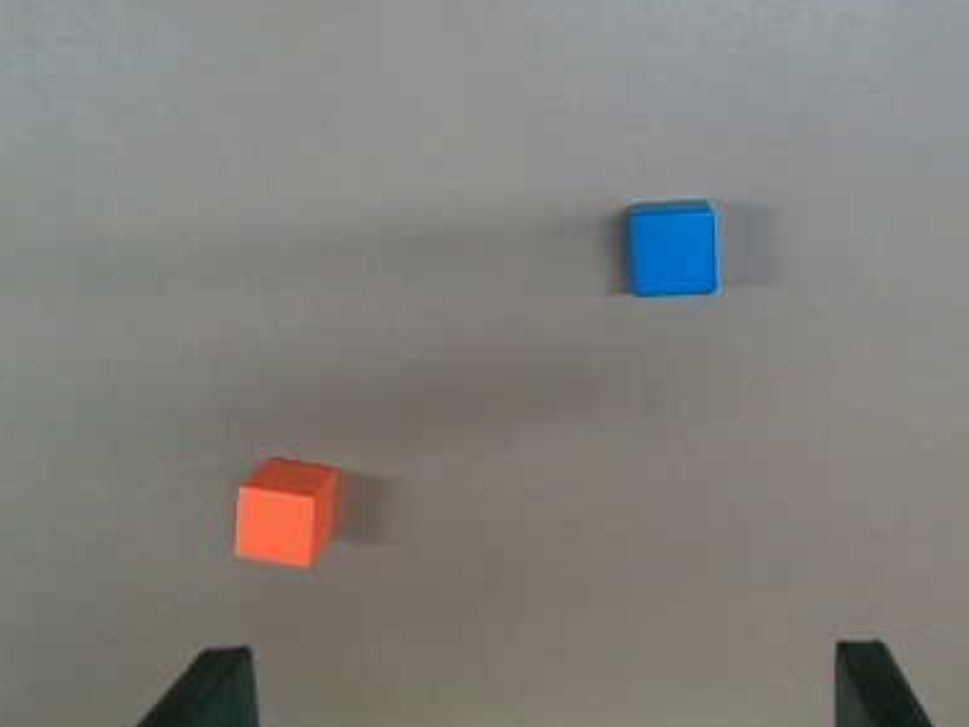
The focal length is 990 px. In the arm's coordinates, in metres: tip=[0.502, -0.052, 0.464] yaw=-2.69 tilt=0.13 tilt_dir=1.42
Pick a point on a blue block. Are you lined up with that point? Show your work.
Blue block: at (675, 232)
Where the gripper would land: (639, 242)
Offset right in the image ≈ 0.021 m
Offset up in the image ≈ 0.006 m
Image right, in the arm's axes = (cos(yaw), sin(yaw)) = (cos(-2.69), sin(-2.69)) = (-0.900, -0.436)
Image up, in the arm's axes = (-sin(yaw), cos(yaw)) = (0.436, -0.900)
Move = offset right × image right + offset up × image up = 0.021 × (-0.900, -0.436) + 0.006 × (0.436, -0.900) = (-0.016, -0.015) m
Goal = tip + move = (0.502, -0.052) + (-0.016, -0.015) = (0.486, -0.067) m
Length of the move = √((-0.016)² + (-0.015)²) = 0.022 m
Lined up (within 0.02 m)? 0.022 ≥ 0.02, so no
